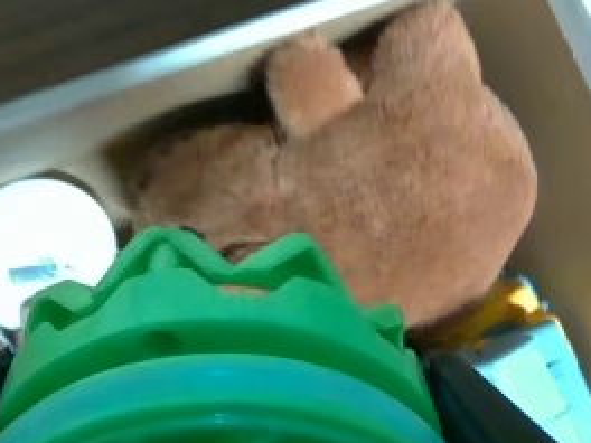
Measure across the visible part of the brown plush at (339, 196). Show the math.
Physical size ≈ 8.5 cm
Edge pixels: (267, 61), (407, 324)
Size in the image = √((407 - 267)² + (324 - 61)²) = 298 px
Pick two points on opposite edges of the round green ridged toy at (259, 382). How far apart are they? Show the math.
Physical size ≈ 4.2 cm
Edge pixels: (7, 382), (421, 382)
Size in the image = 421 - 7 = 414 px
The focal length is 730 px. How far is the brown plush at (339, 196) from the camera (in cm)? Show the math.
Depth = focal length · physical size / size in the image = 730 · 8.5 / 298 = 20.8 cm
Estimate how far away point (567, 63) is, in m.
0.196
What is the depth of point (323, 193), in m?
0.193
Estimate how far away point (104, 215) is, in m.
0.244
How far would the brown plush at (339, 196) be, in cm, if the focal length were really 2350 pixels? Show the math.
Depth = focal length · physical size / size in the image = 2350 · 8.5 / 298 = 67.0 cm
